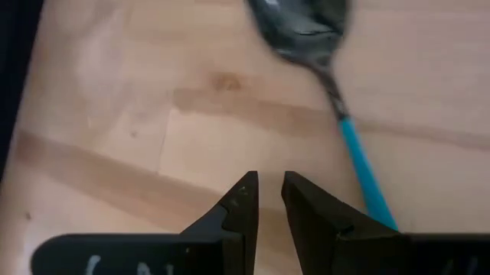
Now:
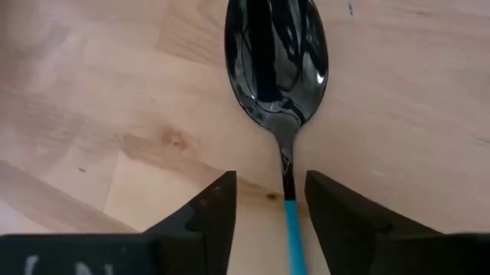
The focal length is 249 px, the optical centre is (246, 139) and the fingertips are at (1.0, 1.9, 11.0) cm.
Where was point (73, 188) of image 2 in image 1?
[126, 154]
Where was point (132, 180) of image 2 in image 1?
[186, 135]
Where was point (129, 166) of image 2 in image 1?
[181, 121]
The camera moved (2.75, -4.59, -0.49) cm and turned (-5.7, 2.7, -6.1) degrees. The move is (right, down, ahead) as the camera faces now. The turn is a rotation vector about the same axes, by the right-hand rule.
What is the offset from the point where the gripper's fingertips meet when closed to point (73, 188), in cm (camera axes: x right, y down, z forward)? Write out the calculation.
In image 1: (126, 154)
Lens distortion: small
Without the rotation = (126, 154) rotated by (5.7, -2.7, 6.1) degrees = (111, 116)
Parallax in y = 116 - 188 = -72 px
Pixels from centre = 116 - 139 = -23 px
Depth = (focal length * move down - pixels from centre * move ahead) / parallax = (249 * (-4.59) - (-23) * (-0.49)) / (-72) = (-1142.91 - 11.27) / (-72) = -1154.18 / (-72) = 16.0 cm
Right of the camera ~ -11.3 cm
Down from the camera ~ 3.2 cm
From the fingertips = (right, down, depth) - fingertips = (-11.3, 3.2, 16.0) - (1.0, 1.9, 11.0) = (-12.3, 1.3, 5.0) cm
Between the fingers? no
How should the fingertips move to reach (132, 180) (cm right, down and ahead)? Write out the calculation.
In image 1: (186, 135)
Lens distortion: small
Without the rotation = (186, 135) rotated by (5.7, -2.7, 6.1) degrees = (175, 103)
Parallax in y = 103 - 180 = -77 px
Pixels from centre = 103 - 139 = -36 px
Depth = (focal length * move down - pixels from centre * move ahead) / parallax = (249 * (-4.59) - (-36) * (-0.49)) / (-77) = (-1142.91 - 17.64) / (-77) = -1160.55 / (-77) = 15.1 cm
Right of the camera = (x - centre x) * depth / focal length = (132 - 246) * 15.1 / 249 = -6.9 cm
Down from the camera = (y - centre y) * depth / focal length = (180 - 139) * 15.1 / 249 = 2.5 cm
From the fingertips = (right, down, depth) - fingertips = (-6.9, 2.5, 15.1) - (1.0, 1.9, 11.0) = (-7.9, 0.6, 4.1) cm
Between the fingers? no
